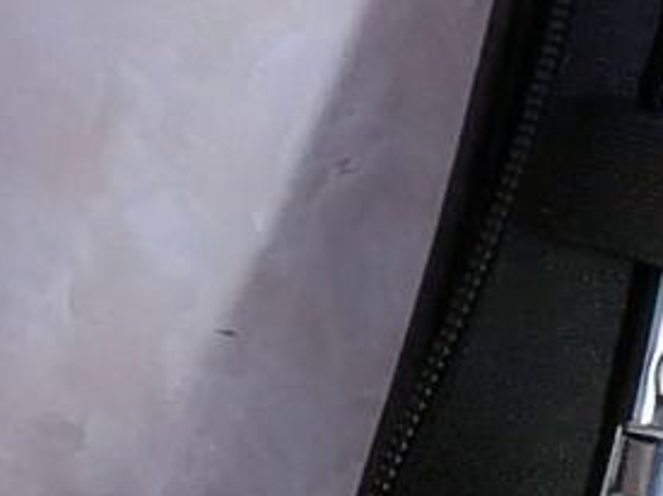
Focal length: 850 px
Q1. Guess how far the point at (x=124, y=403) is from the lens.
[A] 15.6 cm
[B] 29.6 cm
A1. A

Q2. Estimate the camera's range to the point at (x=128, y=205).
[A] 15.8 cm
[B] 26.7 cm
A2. A

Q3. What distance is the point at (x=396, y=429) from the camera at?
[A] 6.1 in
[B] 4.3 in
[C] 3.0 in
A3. B

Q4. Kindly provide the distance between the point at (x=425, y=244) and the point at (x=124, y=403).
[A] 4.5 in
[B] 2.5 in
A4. B

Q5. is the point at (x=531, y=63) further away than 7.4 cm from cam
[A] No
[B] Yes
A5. B

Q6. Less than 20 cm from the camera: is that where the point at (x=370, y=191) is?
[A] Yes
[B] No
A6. A

